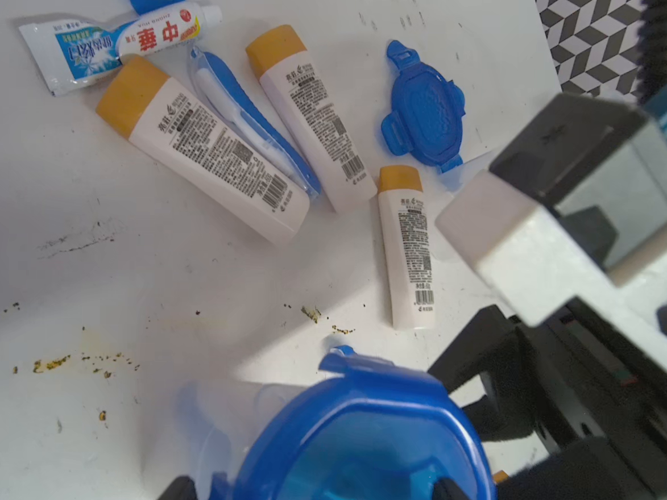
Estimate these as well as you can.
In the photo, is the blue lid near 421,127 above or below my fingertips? Above.
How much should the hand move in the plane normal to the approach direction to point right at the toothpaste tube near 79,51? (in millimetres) 113 millimetres to the left and 94 millimetres up.
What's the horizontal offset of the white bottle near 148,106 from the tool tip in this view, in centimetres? 7.7 centimetres to the left.
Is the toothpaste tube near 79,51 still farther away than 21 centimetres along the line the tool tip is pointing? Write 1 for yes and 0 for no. 0
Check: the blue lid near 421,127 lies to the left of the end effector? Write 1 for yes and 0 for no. 0
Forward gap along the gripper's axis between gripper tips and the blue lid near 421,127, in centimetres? 28.8 centimetres.
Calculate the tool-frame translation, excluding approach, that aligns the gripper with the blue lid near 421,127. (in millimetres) 107 millimetres to the right and 43 millimetres up.
